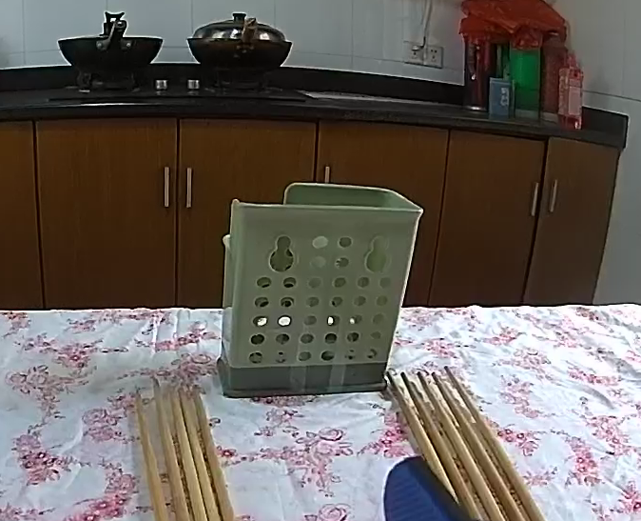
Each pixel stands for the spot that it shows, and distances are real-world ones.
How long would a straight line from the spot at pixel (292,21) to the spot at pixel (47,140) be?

about 103.3 centimetres

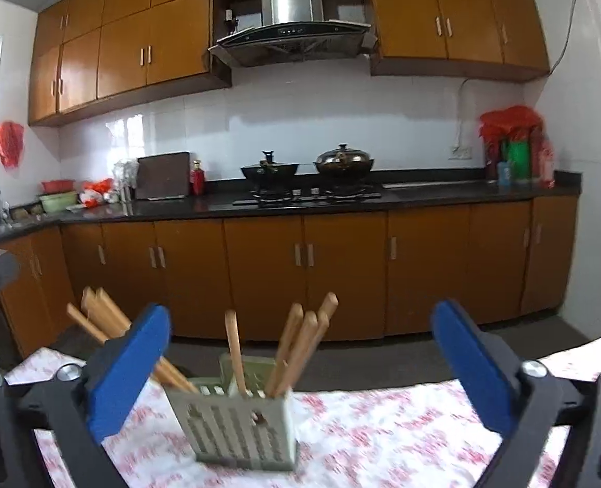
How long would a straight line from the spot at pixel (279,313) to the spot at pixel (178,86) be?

about 139.3 centimetres

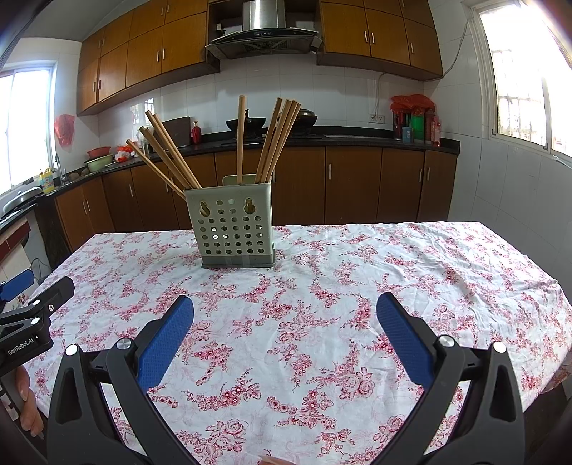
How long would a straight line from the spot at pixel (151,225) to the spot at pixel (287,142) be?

about 125.7 centimetres

